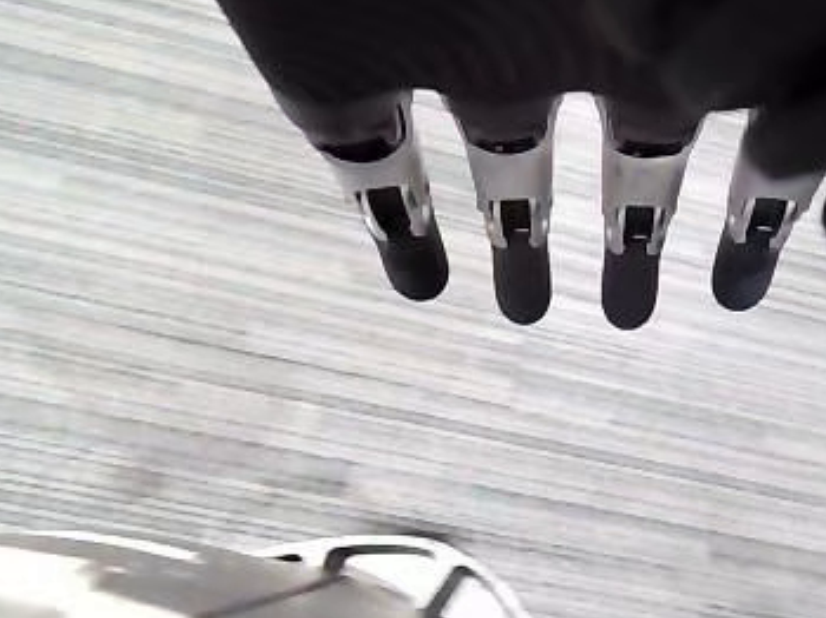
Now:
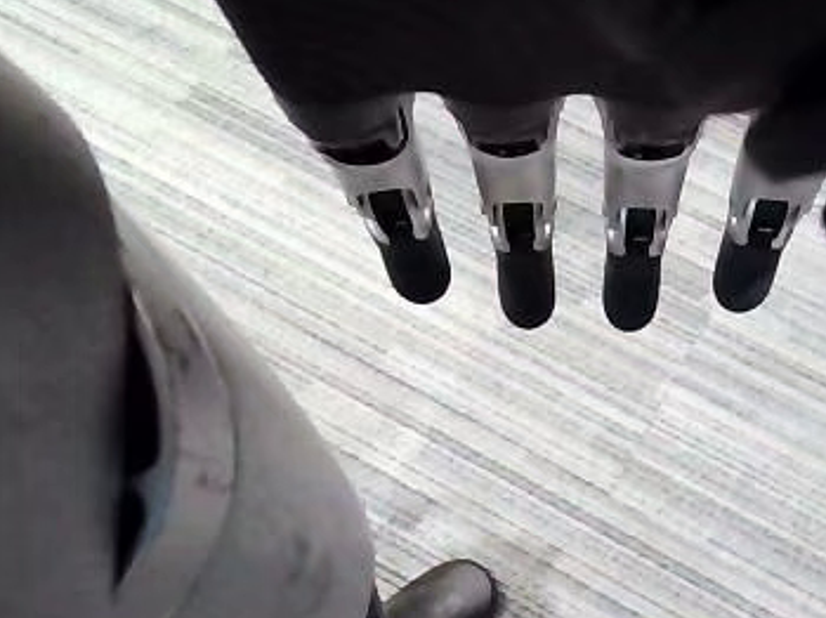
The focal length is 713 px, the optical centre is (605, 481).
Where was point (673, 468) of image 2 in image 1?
[560, 368]
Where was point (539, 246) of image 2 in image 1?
on the gripper
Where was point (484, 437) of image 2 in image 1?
[377, 388]
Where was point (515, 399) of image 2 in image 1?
[394, 345]
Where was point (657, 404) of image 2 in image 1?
hidden
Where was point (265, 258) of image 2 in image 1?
[75, 267]
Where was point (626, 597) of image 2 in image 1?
[556, 492]
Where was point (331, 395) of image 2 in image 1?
[206, 389]
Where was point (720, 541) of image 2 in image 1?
[620, 419]
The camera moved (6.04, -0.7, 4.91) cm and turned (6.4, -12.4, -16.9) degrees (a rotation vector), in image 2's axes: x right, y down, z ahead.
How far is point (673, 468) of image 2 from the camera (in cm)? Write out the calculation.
Match in image 1: (560, 368)
Lens distortion: small
Corrected for the turn = (560, 368) rotated by (-6.4, 12.4, 16.9) degrees = (736, 461)
Shift in x = 736 - 673 = 63 px
Pixels from centre = 736 - 605 = 131 px
Depth = (focal length × move right - pixels from centre × move ahead) / shift = (713 × 6.04 - 131 × 4.91) / 63 = (4306.52 - 643.21) / 63 = 3663.31 / 63 = 58.1 cm
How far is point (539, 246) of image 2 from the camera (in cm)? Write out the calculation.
Match in image 1: it moves with the camera, so can't triangulate
Depth by eye ≈ 16.5 cm
